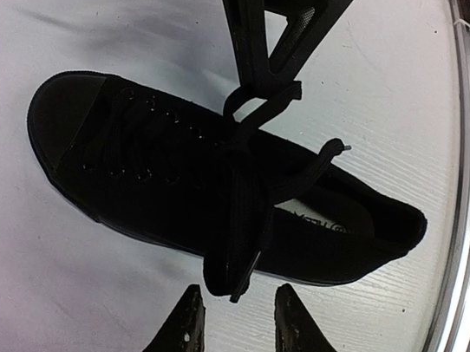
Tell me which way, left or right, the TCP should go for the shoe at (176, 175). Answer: Left.
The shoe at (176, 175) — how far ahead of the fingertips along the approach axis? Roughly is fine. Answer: 0.07 m.
